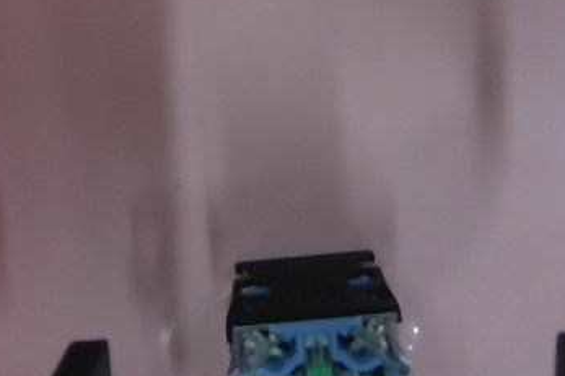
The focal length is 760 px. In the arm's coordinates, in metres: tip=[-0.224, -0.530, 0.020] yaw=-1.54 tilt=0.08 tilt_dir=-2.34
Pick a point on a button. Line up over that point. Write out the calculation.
Button: pixel (316, 375)
Where the gripper would land: (328, 355)
Offset right in the image: about -0.003 m
Offset up in the image: about 0.003 m
Image right, in the arm's axes = (cos(yaw), sin(yaw)) = (cos(-1.54), sin(-1.54)) = (0.031, -1.000)
Image up, in the arm's axes = (-sin(yaw), cos(yaw)) = (1.000, 0.031)
Move = offset right * image right + offset up * image up = -0.003 * (0.031, -1.000) + 0.003 * (1.000, 0.031) = (0.003, 0.003) m
Target = tip + move = (-0.224, -0.530) + (0.003, 0.003) = (-0.221, -0.527) m
Distance to move = sqrt(0.003^2 + 0.003^2) = 0.004 m
Lined up before moving (within 0.02 m)? 0.004 < 0.02, so yes
